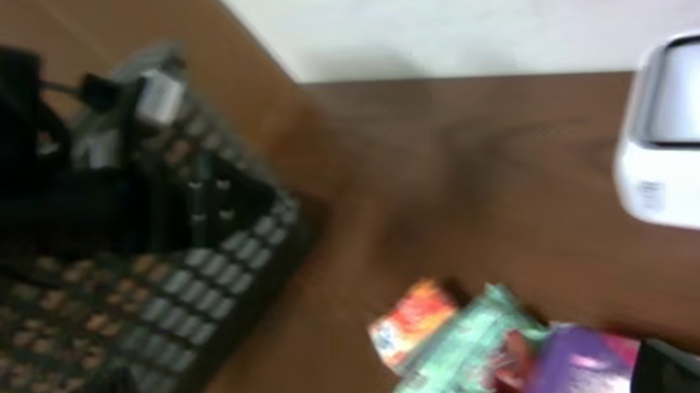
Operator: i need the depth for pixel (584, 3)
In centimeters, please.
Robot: It's 44.5 centimeters away.
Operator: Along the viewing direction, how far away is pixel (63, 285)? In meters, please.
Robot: Its depth is about 0.454 meters.
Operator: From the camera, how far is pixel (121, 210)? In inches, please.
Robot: Around 12.7 inches.
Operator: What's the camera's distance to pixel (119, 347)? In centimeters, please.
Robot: 50.3 centimeters or so.
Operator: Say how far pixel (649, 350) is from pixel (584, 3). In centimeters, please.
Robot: Approximately 44.5 centimeters.
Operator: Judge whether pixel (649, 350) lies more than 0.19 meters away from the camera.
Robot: no
